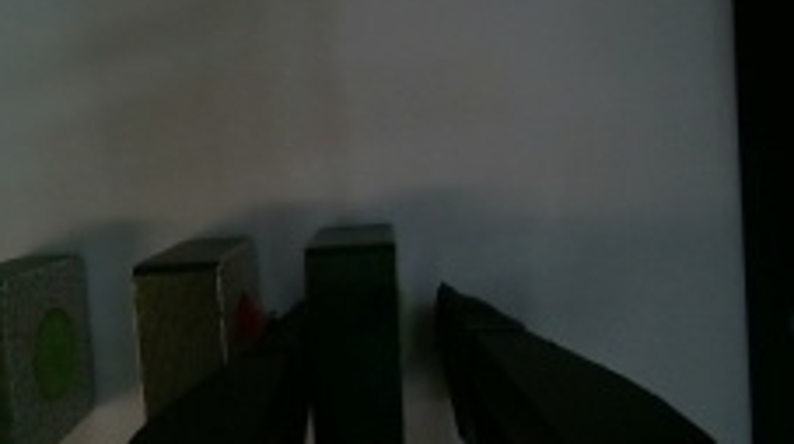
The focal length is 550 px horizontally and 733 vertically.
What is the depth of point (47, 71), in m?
0.160
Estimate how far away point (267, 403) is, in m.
0.094
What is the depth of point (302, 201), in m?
0.159
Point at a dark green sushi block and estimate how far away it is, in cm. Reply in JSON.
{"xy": [355, 344], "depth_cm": 12.7}
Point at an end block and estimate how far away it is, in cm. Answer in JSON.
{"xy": [5, 372], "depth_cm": 13.1}
